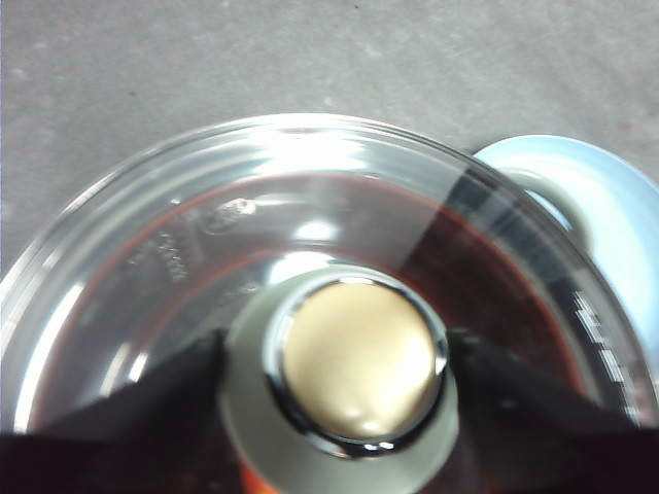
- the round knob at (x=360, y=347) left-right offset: 6 millimetres to the right
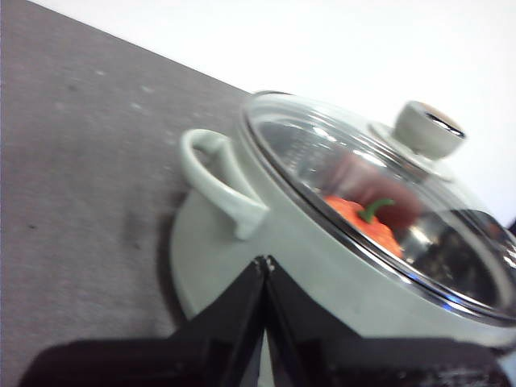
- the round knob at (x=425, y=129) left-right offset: 103 millimetres to the right
